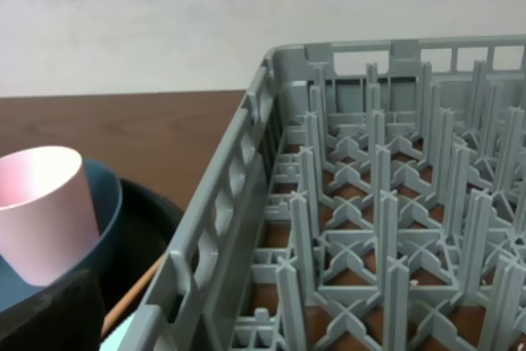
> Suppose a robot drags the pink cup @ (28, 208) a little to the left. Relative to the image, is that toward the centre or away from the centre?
away from the centre
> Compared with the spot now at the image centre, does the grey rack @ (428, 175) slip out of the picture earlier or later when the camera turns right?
later
